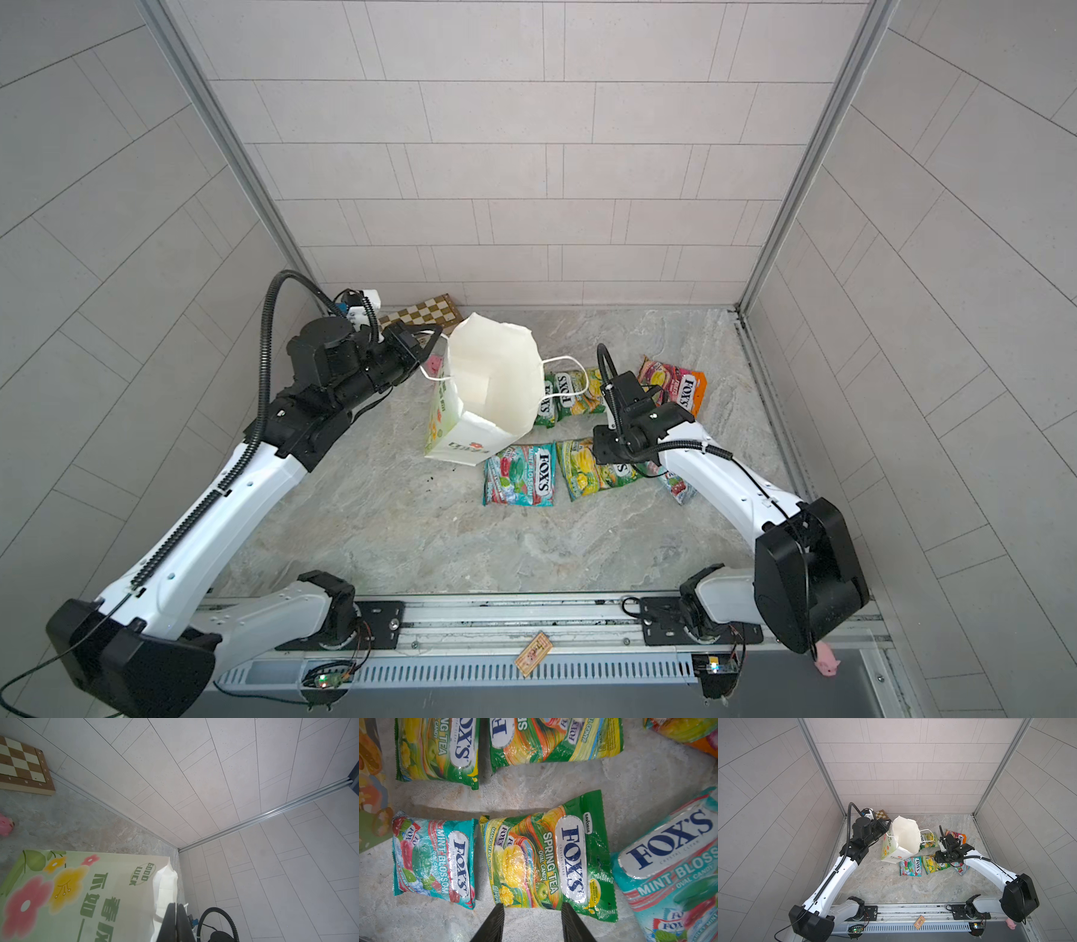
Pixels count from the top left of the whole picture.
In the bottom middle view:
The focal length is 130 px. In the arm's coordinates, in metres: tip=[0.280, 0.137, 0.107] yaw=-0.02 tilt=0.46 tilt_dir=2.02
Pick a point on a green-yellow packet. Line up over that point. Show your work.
Green-yellow packet: pixel (545, 866)
Spot straight below the gripper: (541, 880)
Gap right in the picture ≈ 0.005 m
Gap up in the picture ≈ 0.017 m
Picture right, in the arm's axes = (cos(yaw), sin(yaw)) = (cos(-0.02), sin(-0.02)) = (1.000, -0.020)
Picture up, in the arm's axes = (-sin(yaw), cos(yaw)) = (0.020, 1.000)
Move = gap right * picture right + gap up * picture up = 0.005 * (1.000, -0.020) + 0.017 * (0.020, 1.000) = (0.005, 0.017) m
New position = tip + move = (0.280, 0.137) + (0.005, 0.017) = (0.285, 0.154) m
Distance to move = sqrt(0.005^2 + 0.017^2) = 0.018 m
Lined up before moving (within 0.02 m)? 0.018 < 0.02, so yes
